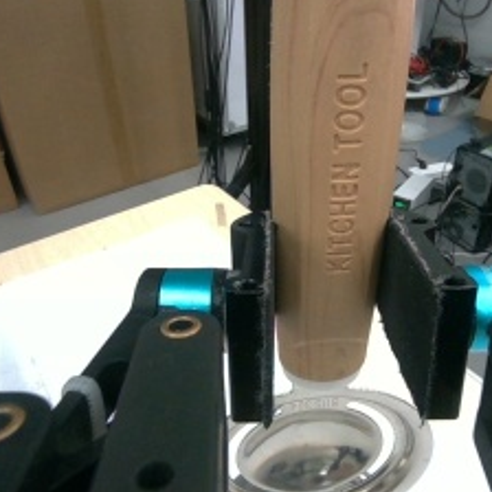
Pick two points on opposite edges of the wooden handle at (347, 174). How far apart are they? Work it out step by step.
Physical size ≈ 2.3 cm
Edges: (272, 168), (392, 178)
Size in pixels = sqrt((392 - 272)^2 + (178 - 168)^2) = 120 px
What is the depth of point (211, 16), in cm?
149.6
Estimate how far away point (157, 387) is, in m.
0.06
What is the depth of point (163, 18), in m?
1.88
